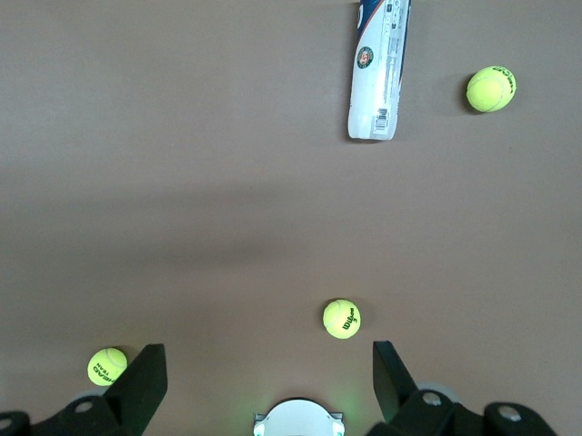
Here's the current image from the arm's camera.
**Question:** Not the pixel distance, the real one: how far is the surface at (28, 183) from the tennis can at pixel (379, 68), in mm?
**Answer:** ~631 mm

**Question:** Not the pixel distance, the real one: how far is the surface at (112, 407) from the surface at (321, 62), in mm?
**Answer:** ~567 mm

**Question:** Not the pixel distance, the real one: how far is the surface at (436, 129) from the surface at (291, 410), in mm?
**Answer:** ~601 mm

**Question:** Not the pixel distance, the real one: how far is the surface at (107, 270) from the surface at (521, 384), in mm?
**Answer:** ~852 mm

